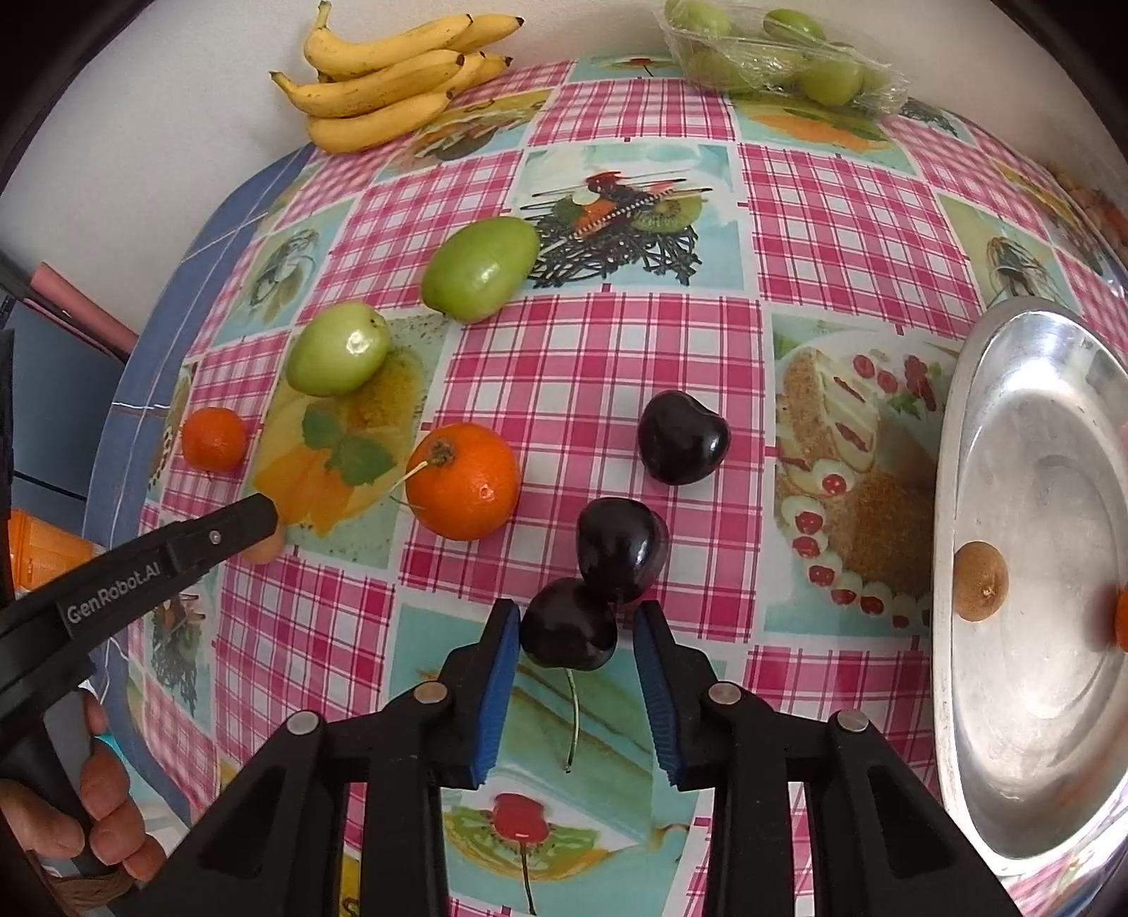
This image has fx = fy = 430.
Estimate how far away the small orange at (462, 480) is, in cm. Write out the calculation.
Real size: about 3.6 cm
Opposite edges: (462, 422), (462, 540)
Apparent size = 540 - 422 = 118 px
Depth = focal length * real size / apparent size = 430 * 3.6 / 118 = 13.1 cm
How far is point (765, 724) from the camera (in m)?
0.066
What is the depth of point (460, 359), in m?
0.169
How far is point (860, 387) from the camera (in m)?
0.129
